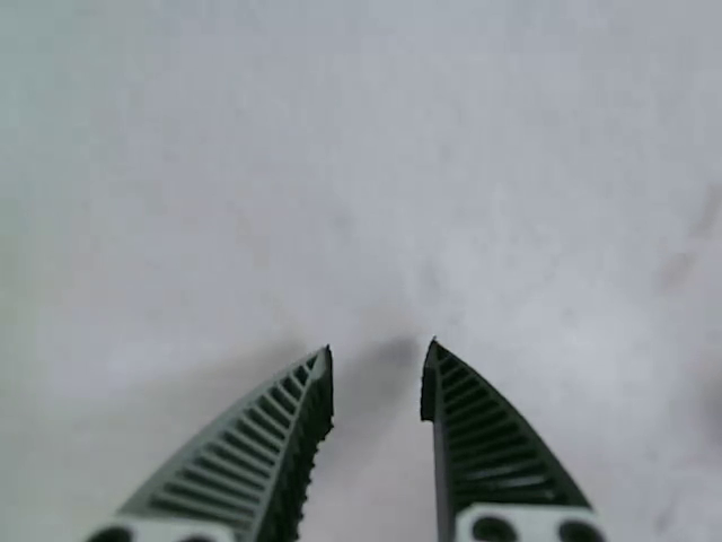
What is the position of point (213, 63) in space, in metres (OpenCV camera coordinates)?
(-0.034, -0.048, 0.117)

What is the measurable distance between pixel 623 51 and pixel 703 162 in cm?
3.4

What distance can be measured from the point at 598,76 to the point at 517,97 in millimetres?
20

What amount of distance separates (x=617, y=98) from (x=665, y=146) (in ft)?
0.055

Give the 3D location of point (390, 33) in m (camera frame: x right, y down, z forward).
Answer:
(0.007, -0.055, 0.117)

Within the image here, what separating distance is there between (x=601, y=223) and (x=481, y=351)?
0.044 meters

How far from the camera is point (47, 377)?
12.9cm

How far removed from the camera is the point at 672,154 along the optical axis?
0.407 feet

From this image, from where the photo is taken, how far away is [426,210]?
0.125 m

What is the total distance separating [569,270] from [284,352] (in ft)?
0.246

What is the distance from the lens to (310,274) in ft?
0.416

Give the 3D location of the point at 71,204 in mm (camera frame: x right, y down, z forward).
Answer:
(-69, -16, 122)

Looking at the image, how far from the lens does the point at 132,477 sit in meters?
0.135

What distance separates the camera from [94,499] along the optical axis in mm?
136

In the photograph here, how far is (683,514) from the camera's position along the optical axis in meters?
0.142

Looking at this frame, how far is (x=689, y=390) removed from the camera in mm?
135

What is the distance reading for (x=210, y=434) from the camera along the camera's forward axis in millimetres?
92

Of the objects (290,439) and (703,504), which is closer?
(290,439)

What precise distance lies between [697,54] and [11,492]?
0.205 m

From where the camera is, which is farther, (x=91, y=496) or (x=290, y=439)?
(x=91, y=496)
